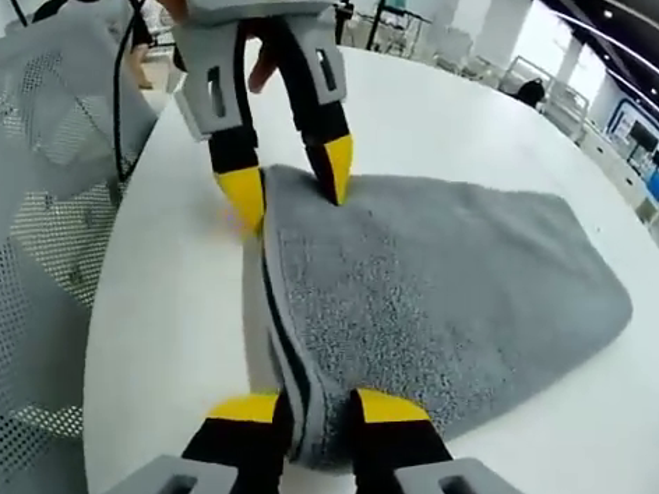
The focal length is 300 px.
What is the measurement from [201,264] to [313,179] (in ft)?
0.334

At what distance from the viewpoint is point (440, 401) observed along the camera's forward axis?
0.406 ft

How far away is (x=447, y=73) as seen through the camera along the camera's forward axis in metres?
0.760

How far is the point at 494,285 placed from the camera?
18.0 cm

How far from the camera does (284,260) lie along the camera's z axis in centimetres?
16.1

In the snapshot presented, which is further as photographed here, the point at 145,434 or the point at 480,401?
the point at 480,401

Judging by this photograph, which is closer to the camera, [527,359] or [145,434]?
[145,434]

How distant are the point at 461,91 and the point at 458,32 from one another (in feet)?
9.988

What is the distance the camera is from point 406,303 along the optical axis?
158 millimetres

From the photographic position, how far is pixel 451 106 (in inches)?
18.38

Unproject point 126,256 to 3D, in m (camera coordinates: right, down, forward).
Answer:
(-0.122, 0.004, 0.149)

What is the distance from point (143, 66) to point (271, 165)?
883 mm

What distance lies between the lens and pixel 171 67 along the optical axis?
2.418ft

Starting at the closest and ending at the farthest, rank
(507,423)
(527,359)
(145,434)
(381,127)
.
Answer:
(145,434) → (507,423) → (527,359) → (381,127)

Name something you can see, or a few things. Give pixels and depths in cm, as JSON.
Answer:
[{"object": "towel", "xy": [434, 285], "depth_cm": 17.0}]

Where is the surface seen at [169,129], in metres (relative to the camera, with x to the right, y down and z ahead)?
(-0.157, -0.121, 0.248)

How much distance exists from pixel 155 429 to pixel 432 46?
390.3 centimetres

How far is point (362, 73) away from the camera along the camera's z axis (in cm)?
48.3
